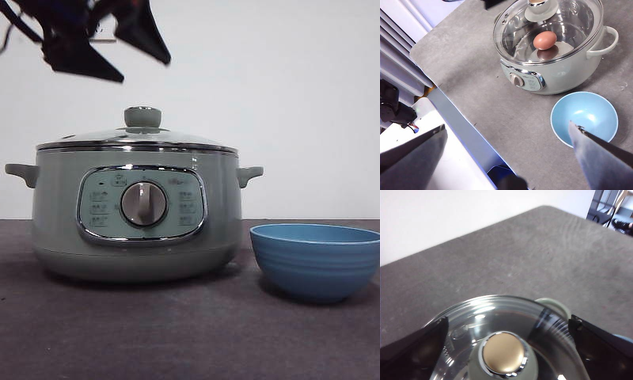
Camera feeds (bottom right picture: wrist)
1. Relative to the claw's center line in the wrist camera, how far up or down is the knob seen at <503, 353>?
down 5.1 cm
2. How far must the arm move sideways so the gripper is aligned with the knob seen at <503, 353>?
left 0.6 cm
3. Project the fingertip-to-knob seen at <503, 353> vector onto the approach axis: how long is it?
2.5 cm
